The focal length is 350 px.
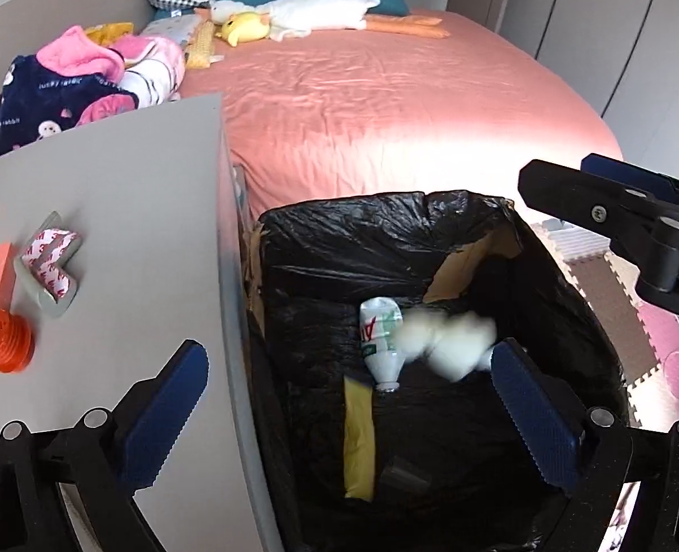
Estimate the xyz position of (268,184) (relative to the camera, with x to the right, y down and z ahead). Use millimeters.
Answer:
(-172, -220, 815)

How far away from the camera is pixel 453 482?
0.379m

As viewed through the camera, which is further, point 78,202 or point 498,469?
point 498,469

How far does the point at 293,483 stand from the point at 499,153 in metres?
0.981

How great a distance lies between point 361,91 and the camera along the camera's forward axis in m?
0.938

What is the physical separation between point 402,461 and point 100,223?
0.421m

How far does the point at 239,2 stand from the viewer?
117.3 cm

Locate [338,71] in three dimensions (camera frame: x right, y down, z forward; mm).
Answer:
(-9, -668, 1007)

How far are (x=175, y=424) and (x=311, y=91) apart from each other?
1019 mm

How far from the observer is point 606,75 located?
53.75 inches

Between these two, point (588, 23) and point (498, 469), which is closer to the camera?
point (498, 469)

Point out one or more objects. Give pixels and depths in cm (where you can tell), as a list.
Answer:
- orange cap [8, 344]
- black-lined trash bin [351, 228]: 40.0 cm
- yellow wrapper [358, 443]
- grey table [125, 211]: 24.5 cm
- pink bed [396, 110]: 88.8 cm
- crushed plastic bottle [379, 341]: 47.5 cm

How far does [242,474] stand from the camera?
0.504 ft

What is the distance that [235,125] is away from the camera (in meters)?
0.778

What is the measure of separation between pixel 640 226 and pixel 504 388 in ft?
0.204

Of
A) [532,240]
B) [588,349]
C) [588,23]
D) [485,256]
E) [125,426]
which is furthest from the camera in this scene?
[588,23]

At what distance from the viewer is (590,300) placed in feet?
3.675

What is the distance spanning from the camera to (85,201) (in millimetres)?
249
